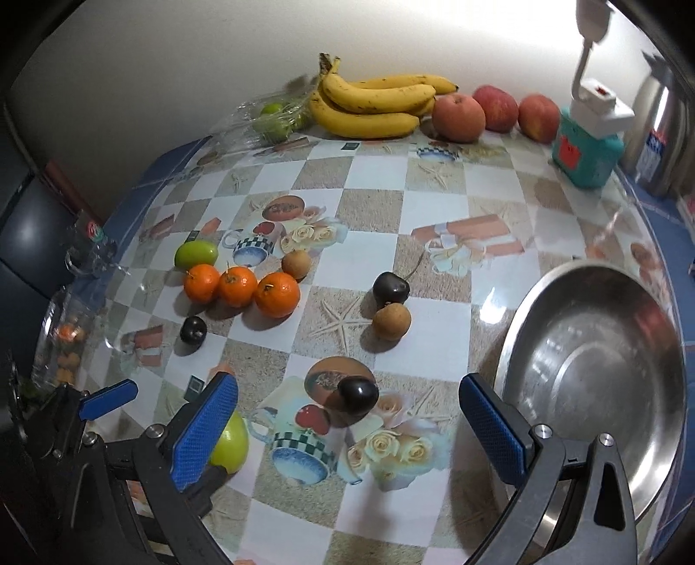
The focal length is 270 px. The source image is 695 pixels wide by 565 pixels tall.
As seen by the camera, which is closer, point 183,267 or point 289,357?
point 289,357

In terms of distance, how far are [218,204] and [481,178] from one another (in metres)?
0.336

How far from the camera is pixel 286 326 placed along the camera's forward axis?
0.216m

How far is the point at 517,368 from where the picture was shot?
0.148m

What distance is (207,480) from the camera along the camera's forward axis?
0.358 ft

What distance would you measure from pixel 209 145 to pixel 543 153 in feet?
2.063

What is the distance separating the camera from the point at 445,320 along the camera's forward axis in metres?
0.191

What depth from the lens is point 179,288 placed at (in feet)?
0.877

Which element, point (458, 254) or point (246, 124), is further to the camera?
point (246, 124)

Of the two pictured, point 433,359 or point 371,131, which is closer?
point 433,359

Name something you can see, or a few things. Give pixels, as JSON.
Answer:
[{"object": "steel bowl", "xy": [608, 382]}]

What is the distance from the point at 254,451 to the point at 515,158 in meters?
0.422

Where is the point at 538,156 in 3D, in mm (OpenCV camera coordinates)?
(263, -195, 255)

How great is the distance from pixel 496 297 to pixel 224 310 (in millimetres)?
243

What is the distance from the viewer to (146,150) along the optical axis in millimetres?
547

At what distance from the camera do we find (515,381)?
14.7 centimetres

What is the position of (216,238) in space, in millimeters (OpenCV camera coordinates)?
(-156, -72, 289)

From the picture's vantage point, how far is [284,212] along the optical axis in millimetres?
282
